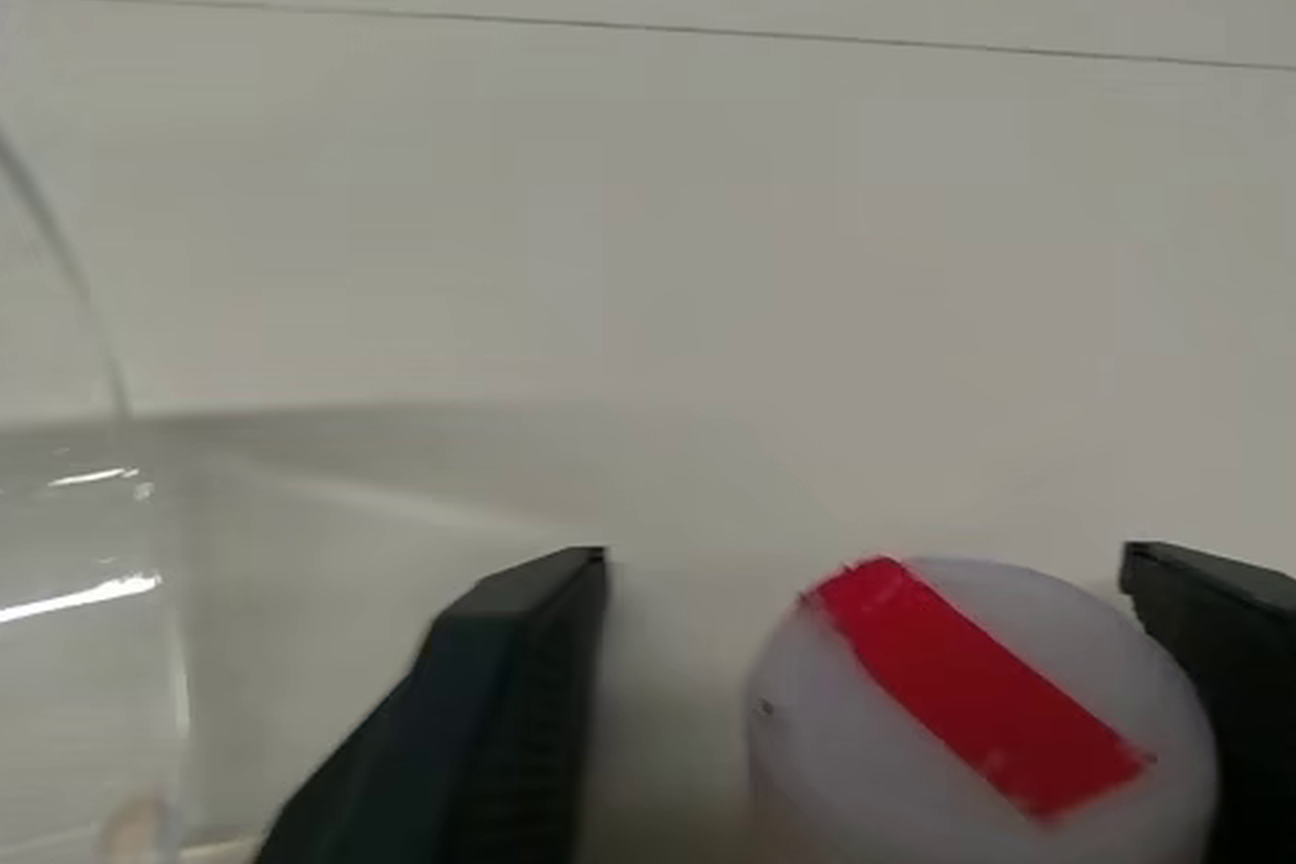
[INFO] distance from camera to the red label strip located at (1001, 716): 76 mm
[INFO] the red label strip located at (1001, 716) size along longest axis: 27 mm
